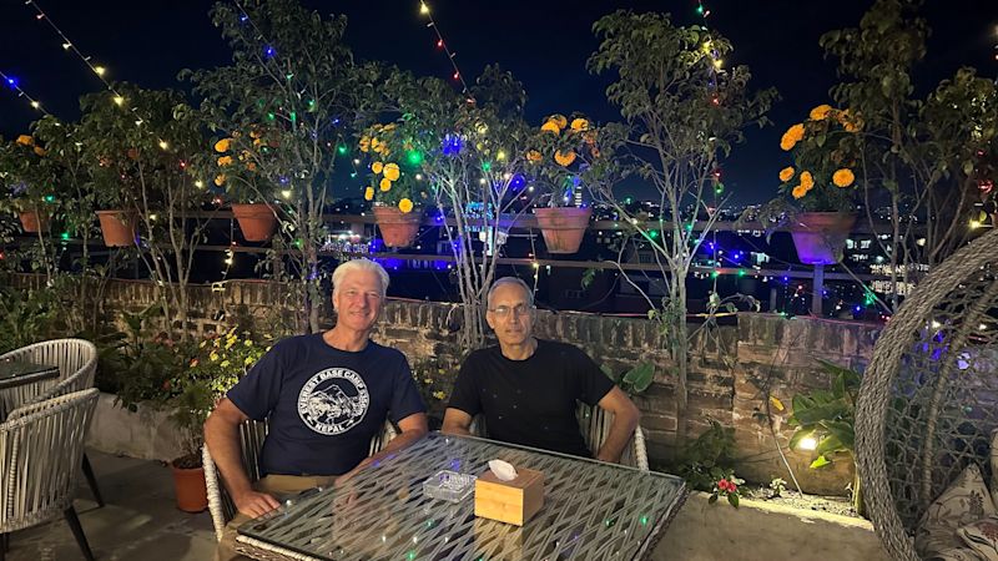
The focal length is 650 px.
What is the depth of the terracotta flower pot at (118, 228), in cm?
473.4
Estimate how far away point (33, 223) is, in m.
5.13
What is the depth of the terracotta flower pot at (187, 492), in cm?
341.8
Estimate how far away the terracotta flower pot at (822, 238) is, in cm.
307.6
